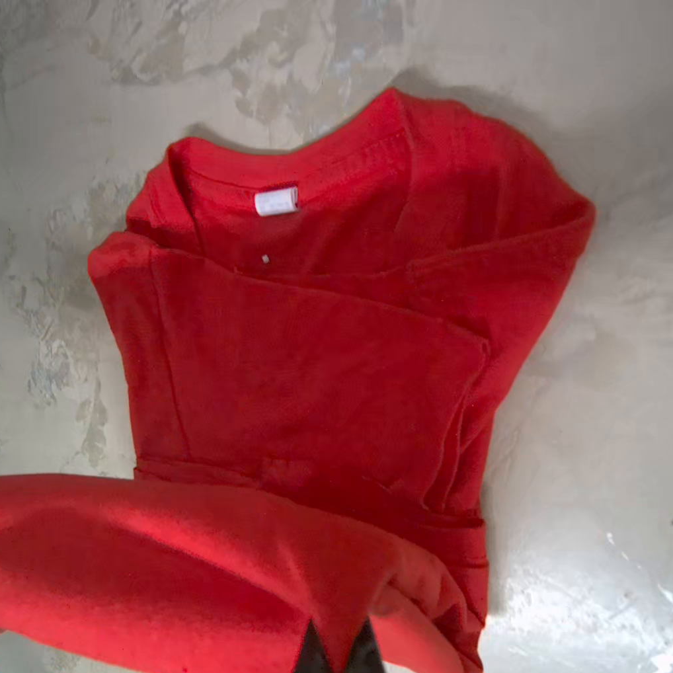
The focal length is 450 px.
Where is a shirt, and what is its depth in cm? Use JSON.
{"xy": [311, 370], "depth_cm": 23.5}
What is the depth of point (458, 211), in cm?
19.3
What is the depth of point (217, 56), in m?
0.255
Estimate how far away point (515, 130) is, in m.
0.182
